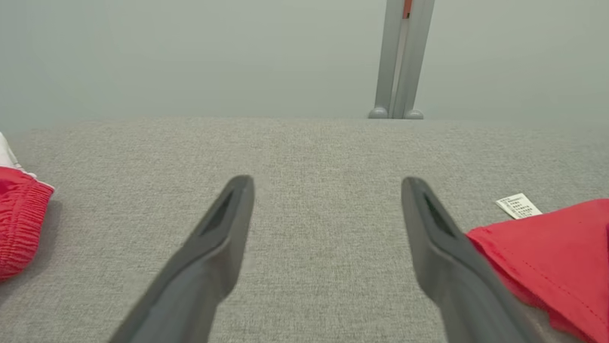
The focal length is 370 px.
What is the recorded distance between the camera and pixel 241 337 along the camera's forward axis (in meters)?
0.19

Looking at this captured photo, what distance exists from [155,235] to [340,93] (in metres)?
0.54

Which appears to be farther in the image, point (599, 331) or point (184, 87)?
point (184, 87)

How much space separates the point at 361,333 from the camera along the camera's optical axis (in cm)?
19.2

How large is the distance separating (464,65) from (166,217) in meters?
0.62

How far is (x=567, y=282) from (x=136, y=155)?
1.109 ft

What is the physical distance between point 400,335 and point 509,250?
3.45 inches

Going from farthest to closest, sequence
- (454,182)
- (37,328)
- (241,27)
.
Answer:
(241,27), (454,182), (37,328)

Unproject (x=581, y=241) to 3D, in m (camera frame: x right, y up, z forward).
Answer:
(0.166, -0.042, 0.213)

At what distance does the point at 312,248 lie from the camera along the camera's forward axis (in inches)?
9.38

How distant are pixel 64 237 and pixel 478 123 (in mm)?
408

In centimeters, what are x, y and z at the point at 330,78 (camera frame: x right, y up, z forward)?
(5.1, 17.8, 70.3)

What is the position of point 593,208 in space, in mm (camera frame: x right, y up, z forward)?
(201, -26, 247)

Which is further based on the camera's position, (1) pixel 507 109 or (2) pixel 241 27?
(1) pixel 507 109

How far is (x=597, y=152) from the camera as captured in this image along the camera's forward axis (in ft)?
1.15

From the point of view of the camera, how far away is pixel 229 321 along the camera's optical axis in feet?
0.65

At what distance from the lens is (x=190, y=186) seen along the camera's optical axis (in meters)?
0.29

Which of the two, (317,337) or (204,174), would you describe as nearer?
(317,337)

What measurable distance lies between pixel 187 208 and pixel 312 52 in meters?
0.48

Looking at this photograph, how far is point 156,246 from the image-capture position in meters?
0.24

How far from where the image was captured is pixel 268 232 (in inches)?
9.89

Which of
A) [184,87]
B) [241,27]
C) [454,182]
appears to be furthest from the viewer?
[184,87]

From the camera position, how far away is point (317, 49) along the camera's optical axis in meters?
0.67
